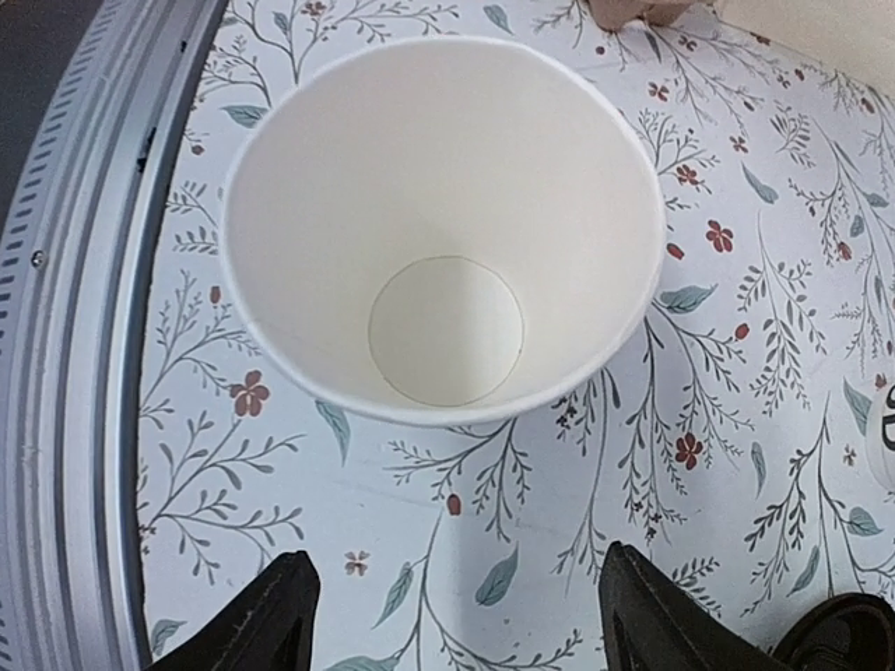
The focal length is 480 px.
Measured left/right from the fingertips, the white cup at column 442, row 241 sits 0.3 cm left.
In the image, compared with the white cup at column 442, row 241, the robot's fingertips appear lower.
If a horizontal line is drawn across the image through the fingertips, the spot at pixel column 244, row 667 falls below it.
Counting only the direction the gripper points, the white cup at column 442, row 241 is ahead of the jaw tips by 10.8 cm.
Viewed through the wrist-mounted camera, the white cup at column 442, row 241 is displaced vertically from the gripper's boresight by 4.4 cm up.
